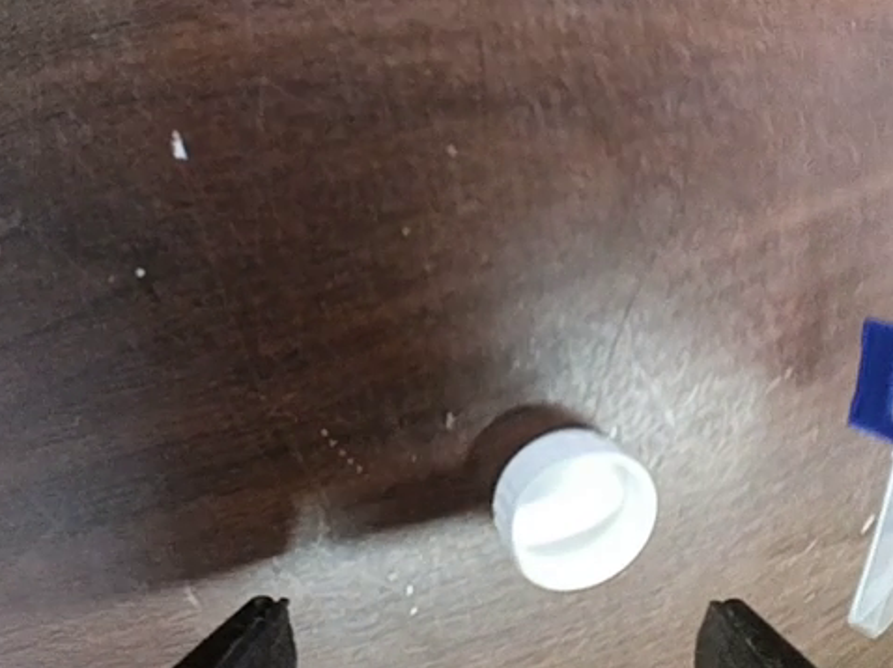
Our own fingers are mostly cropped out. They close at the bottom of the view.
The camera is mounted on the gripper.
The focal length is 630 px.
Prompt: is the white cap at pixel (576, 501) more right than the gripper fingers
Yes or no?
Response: yes

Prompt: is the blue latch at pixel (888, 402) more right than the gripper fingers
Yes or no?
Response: yes

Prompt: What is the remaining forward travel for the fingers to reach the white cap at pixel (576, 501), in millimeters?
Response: around 24 millimeters

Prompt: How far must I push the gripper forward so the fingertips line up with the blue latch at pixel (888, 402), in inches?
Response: around 1.4 inches

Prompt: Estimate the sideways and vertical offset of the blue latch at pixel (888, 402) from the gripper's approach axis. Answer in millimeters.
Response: 83 millimeters to the right / 22 millimeters up

